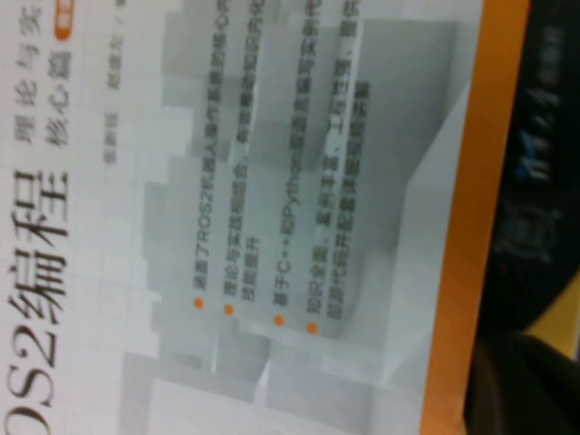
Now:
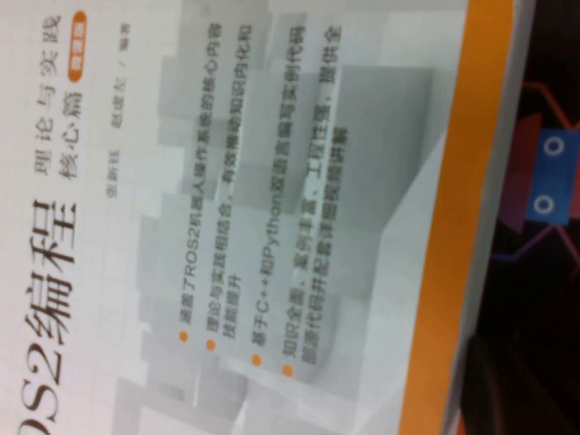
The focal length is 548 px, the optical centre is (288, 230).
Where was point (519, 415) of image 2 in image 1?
on the gripper
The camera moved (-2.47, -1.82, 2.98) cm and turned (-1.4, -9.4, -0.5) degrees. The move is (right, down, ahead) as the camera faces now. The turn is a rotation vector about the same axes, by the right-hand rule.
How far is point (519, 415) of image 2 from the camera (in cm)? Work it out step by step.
In image 1: it moves with the camera, so can't triangulate
Depth by eye ≈ 8.3 cm
